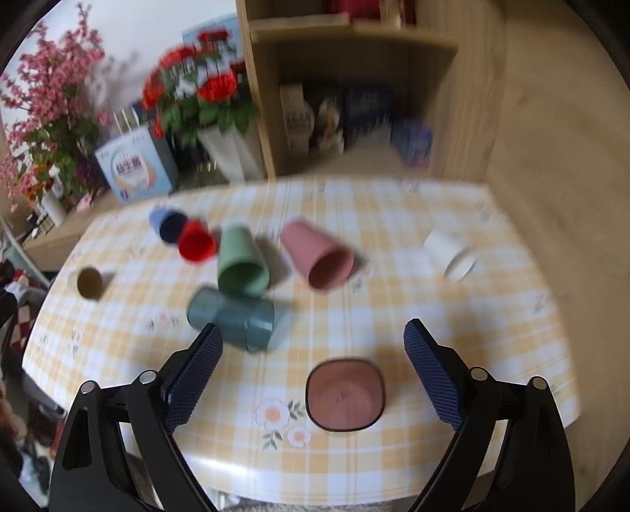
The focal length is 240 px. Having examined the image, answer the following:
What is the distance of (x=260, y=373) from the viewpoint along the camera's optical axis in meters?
0.263

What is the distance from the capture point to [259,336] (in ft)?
0.886

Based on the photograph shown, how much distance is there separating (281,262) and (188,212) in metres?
0.300

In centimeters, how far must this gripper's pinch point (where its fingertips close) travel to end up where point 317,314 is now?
18.6

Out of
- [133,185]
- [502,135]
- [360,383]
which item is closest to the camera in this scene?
[360,383]

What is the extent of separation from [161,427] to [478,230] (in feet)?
1.689

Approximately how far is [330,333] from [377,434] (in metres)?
0.138

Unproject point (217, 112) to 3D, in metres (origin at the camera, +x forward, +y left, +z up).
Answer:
(0.388, 0.185, 0.293)

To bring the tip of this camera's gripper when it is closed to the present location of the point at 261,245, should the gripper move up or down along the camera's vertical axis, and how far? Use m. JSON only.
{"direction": "up", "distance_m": 0.065}

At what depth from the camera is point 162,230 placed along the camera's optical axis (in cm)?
39.8

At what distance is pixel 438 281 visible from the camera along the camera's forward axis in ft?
1.072

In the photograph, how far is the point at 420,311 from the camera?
11.72 inches

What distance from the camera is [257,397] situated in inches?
9.58

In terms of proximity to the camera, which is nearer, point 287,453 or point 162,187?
point 287,453

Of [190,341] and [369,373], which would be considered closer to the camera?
[369,373]

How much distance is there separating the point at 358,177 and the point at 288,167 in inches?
8.61

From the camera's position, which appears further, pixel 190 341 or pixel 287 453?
pixel 190 341

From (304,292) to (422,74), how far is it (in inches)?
25.72

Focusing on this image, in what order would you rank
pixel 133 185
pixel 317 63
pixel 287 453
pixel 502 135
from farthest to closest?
pixel 133 185
pixel 317 63
pixel 502 135
pixel 287 453

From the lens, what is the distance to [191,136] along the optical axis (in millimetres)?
419

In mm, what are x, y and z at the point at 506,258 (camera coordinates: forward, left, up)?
(339, -357, 6)

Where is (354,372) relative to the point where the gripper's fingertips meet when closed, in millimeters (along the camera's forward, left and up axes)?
(42, -32, -48)

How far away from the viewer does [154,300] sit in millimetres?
348

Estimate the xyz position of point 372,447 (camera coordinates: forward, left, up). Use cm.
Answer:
(19.4, -6.4, -19.3)

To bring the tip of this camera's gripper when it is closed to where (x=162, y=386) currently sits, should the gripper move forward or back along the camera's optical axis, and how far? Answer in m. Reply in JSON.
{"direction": "back", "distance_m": 0.065}

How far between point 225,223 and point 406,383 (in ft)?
1.368

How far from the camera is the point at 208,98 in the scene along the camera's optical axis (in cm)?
34.3
